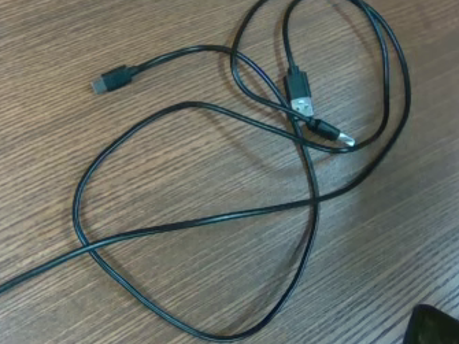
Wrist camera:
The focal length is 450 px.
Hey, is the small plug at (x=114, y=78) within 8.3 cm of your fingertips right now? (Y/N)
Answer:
N
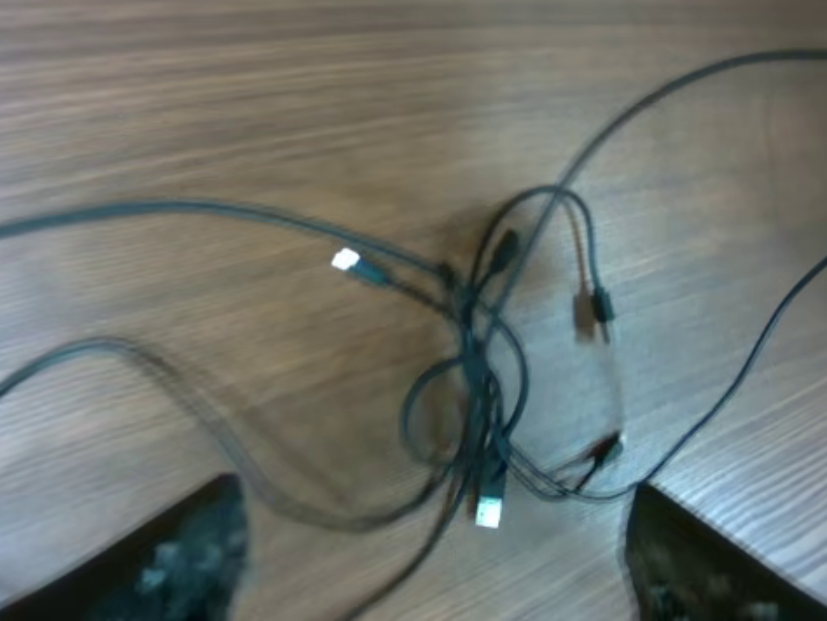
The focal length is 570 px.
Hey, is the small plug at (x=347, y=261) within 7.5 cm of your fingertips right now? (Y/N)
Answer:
N
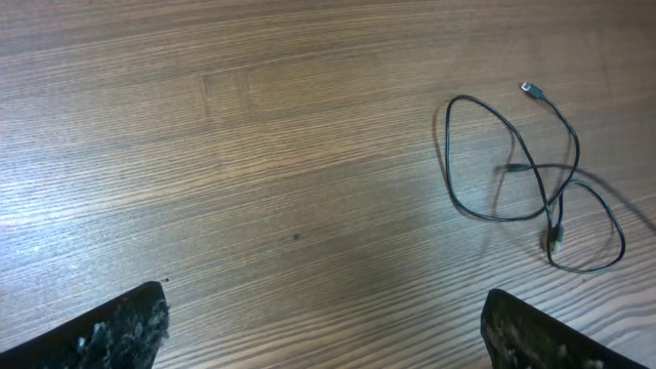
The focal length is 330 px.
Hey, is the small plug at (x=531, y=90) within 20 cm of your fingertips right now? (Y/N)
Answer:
N
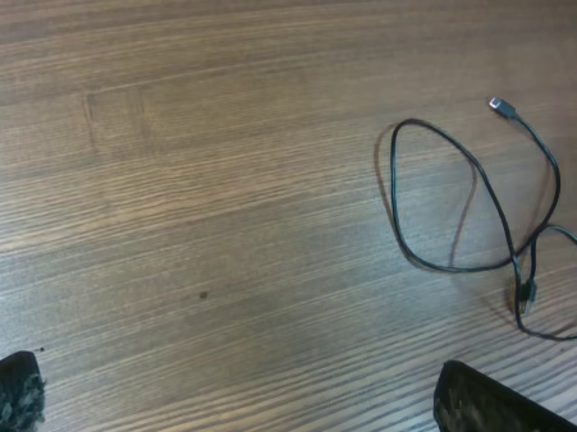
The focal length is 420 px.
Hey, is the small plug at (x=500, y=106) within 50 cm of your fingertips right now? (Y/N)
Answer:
Y
